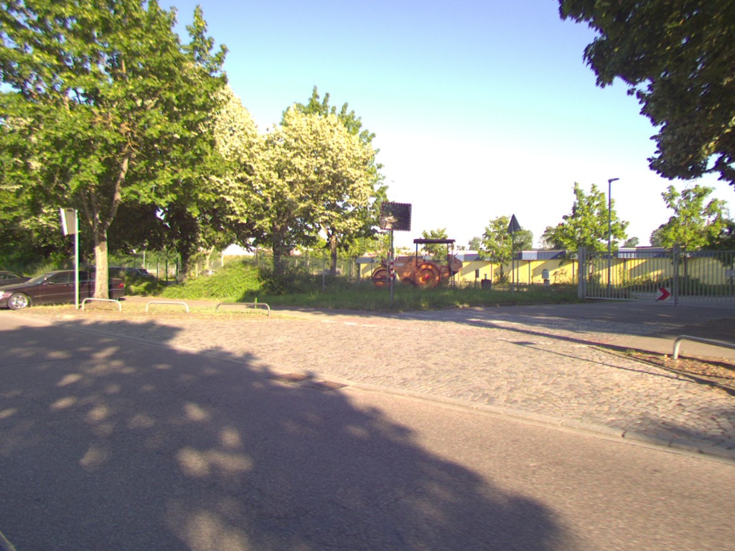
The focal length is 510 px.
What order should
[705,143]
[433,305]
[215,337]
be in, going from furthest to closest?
[433,305], [215,337], [705,143]

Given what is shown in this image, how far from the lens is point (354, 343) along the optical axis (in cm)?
1076

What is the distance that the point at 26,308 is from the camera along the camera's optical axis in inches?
795

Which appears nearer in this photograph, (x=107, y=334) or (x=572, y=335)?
(x=572, y=335)

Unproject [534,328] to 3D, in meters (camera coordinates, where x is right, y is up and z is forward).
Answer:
(4.16, -1.28, 12.59)

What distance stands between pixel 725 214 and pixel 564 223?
13456 mm

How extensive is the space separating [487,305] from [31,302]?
57.4ft

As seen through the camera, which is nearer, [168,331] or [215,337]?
[215,337]

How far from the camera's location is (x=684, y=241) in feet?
99.7

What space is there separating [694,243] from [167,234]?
3287 centimetres

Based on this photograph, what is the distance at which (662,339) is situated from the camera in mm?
10085

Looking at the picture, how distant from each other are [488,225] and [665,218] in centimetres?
1750

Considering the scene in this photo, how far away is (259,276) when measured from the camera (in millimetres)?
23155

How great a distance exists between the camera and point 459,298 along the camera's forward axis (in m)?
20.5

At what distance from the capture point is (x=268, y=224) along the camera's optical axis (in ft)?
84.8

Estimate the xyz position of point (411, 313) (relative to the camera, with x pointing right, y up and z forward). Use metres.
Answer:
(1.41, -1.18, 16.31)

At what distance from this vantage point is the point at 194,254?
30726 mm

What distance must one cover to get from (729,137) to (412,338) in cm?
787

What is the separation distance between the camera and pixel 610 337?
10551mm

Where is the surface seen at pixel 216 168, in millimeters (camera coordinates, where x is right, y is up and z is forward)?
(-5963, 4141, 20424)

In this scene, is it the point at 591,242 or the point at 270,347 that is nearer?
the point at 270,347

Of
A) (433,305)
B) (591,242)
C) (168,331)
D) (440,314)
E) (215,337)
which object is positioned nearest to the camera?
(215,337)

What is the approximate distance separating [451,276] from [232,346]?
50.6 ft
